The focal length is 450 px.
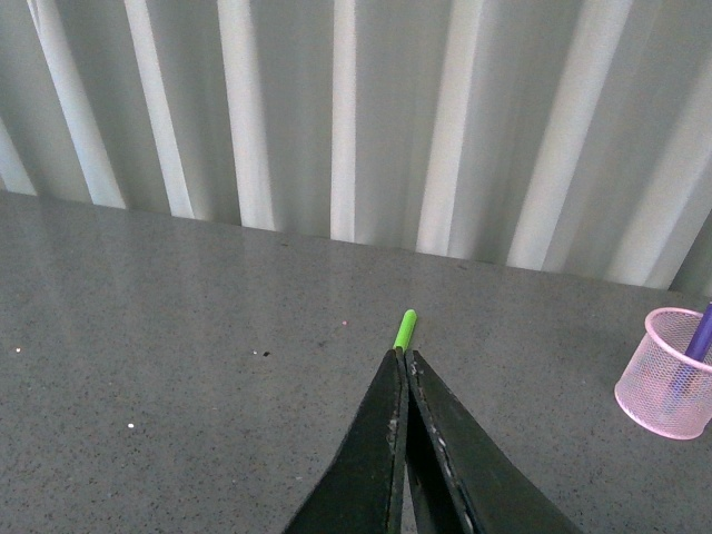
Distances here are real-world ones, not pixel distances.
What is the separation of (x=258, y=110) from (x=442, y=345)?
418 millimetres

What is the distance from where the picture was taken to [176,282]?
2.011 feet

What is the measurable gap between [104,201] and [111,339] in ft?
1.380

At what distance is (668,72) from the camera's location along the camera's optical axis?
53.7cm

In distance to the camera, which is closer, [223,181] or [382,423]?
[382,423]

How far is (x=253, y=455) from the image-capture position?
38.5cm

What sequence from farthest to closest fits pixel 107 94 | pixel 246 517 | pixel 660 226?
1. pixel 107 94
2. pixel 660 226
3. pixel 246 517

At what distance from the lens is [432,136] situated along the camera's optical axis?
62.4cm

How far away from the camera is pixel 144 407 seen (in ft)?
1.396

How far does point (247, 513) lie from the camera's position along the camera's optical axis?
13.44 inches

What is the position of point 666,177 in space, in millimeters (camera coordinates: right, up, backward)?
(415, 128, -586)

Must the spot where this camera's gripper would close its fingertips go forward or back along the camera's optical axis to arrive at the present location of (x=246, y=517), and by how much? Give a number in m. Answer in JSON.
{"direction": "forward", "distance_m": 0.237}

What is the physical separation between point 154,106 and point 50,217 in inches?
11.50

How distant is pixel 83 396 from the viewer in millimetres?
434

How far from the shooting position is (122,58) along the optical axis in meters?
0.673

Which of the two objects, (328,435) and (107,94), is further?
(107,94)

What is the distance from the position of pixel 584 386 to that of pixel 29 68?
0.927 meters

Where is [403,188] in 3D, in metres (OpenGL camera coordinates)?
(0.075, 0.133, -0.697)

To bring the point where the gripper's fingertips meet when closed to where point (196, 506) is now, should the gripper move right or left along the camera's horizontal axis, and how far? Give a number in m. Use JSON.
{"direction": "left", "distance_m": 0.133}

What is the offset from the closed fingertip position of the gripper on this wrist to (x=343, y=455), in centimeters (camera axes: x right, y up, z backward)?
(-1.1, -0.6, 3.5)

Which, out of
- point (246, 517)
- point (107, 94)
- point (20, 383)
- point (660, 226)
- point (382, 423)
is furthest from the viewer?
point (107, 94)

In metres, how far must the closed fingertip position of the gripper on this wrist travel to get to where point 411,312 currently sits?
0.459

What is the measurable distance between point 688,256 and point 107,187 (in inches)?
38.06

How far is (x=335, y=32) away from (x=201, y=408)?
0.472 meters

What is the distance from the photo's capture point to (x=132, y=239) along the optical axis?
71.2 cm

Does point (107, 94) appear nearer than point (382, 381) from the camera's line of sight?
No

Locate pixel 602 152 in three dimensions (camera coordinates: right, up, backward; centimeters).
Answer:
(32.7, 16.0, -58.3)
